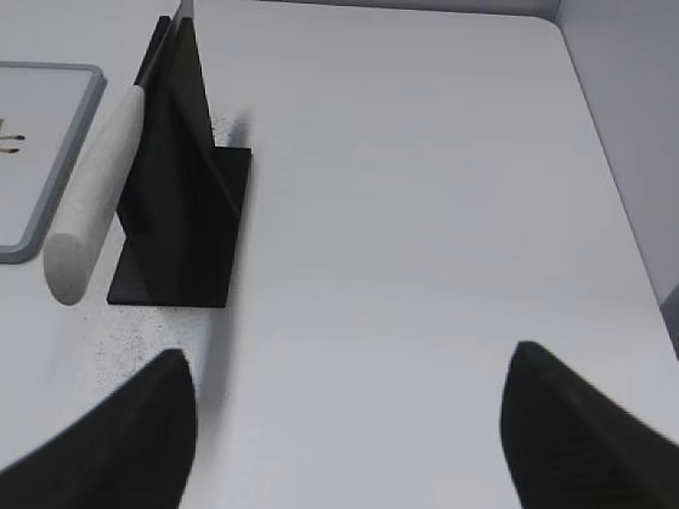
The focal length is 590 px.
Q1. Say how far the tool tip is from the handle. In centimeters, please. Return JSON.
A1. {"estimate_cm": 19.3}

